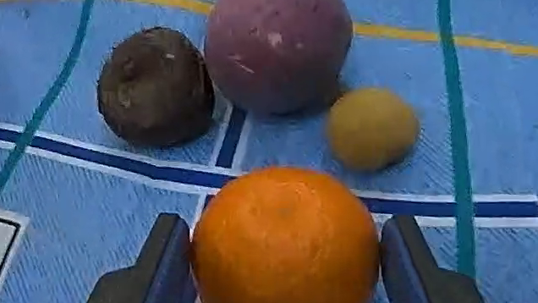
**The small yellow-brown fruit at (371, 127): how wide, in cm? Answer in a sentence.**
A grasp on the small yellow-brown fruit at (371, 127) requires a jaw opening of about 2.7 cm.

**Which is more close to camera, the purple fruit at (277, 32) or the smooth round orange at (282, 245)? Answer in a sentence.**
From the camera's viewpoint, the closer of the purple fruit at (277, 32) and the smooth round orange at (282, 245) is the smooth round orange.

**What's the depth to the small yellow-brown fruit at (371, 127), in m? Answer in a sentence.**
The small yellow-brown fruit at (371, 127) is at a depth of 0.153 m.

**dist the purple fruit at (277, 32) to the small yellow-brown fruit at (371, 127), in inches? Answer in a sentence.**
The purple fruit at (277, 32) and the small yellow-brown fruit at (371, 127) sit about 1.6 in from each other.

